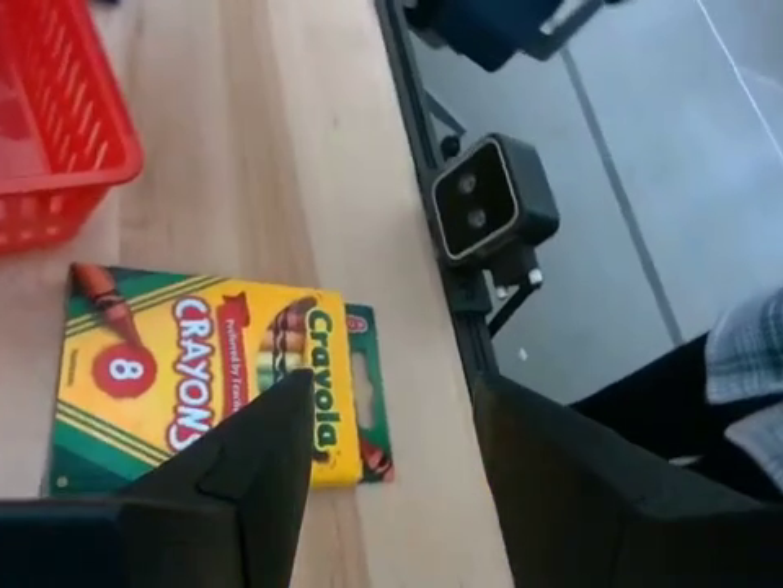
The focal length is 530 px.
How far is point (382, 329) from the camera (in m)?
0.220
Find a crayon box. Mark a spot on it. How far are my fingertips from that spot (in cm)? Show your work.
Where the fingertips would meet: pixel (395, 390), depth ≈ 11.0 cm
Crayon box: pixel (181, 342), depth ≈ 17.4 cm
Forward = object depth - fingertip depth = 17.4 - 11.0 = 6.4 cm
Right of the fingertips ≈ -6.5 cm
Down from the fingertips ≈ -0.4 cm
Distance = sqrt(forward^2 + right^2 + down^2) = sqrt(6.4^2 + (-6.5)^2 + (-0.4)^2) = 9.1 cm
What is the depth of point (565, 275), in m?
1.108
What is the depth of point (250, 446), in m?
0.072
